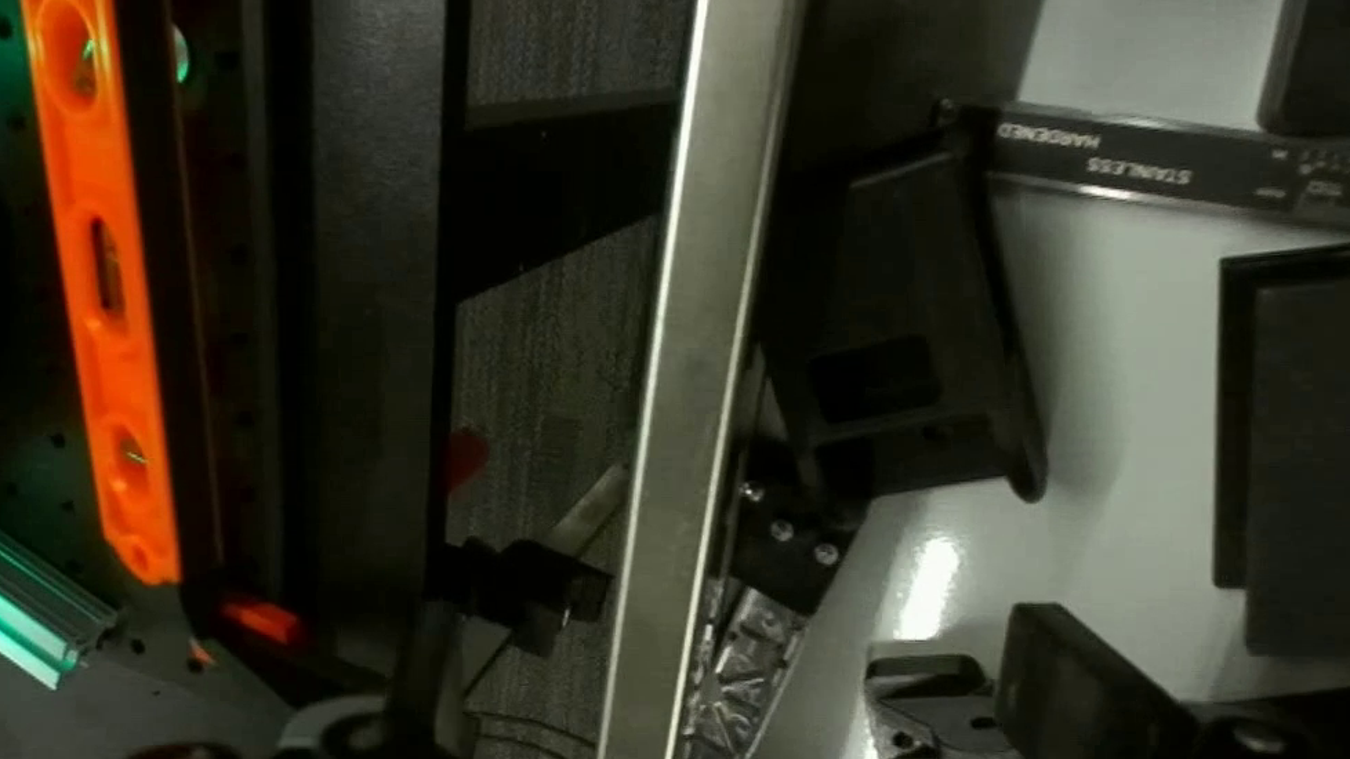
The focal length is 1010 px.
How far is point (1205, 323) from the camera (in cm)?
22.3
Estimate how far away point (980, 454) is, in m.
0.24
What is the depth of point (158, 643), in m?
0.37
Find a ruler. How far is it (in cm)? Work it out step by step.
Pixel: (1321, 182)
Endpoints: (1186, 205), (1195, 124)
Apparent size = sqrt((1195 - 1186)^2 + (205 - 124)^2) = 81 px
Real size: about 1.6 cm
Depth = focal length * real size / apparent size = 1010 * 1.6 / 81 = 20.0 cm
